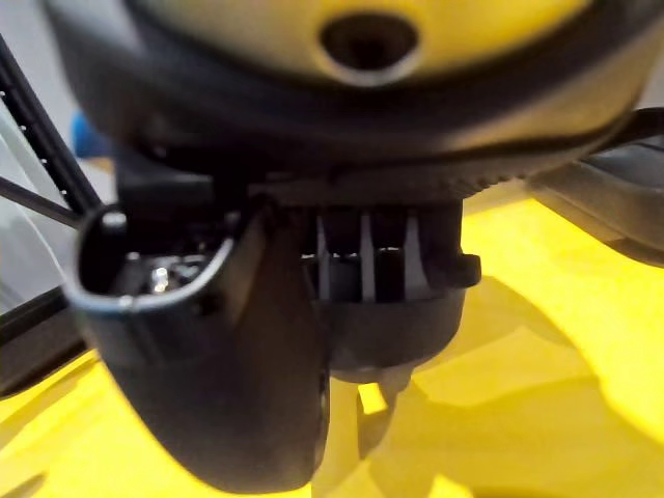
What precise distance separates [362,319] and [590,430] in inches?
4.15

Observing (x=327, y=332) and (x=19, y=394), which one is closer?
(x=327, y=332)

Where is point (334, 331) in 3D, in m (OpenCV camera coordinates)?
(-0.001, 0.025, 0.098)

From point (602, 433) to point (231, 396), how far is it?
142 millimetres

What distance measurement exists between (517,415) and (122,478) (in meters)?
0.17

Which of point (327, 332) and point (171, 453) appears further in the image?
point (327, 332)

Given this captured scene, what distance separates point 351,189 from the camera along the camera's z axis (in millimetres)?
63

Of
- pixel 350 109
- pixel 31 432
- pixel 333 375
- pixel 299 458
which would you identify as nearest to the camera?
pixel 350 109

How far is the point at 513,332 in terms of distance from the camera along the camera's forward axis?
0.521 ft

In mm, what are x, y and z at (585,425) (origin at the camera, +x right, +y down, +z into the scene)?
(97, 68, 122)

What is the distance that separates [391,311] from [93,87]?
0.08 metres

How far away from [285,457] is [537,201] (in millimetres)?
265

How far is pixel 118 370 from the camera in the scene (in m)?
0.05

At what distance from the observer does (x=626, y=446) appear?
0.368ft

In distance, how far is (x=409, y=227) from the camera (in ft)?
0.29

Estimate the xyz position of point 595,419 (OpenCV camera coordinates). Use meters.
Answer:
(0.101, 0.066, 0.122)

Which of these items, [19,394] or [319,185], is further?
[19,394]

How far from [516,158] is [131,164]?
0.221 ft

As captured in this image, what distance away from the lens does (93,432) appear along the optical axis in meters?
0.17

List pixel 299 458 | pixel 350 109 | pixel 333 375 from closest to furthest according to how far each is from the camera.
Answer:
pixel 350 109 < pixel 299 458 < pixel 333 375

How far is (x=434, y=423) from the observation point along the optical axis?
135 millimetres

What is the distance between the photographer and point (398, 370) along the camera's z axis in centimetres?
10.3

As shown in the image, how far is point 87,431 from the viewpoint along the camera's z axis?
17.6 centimetres
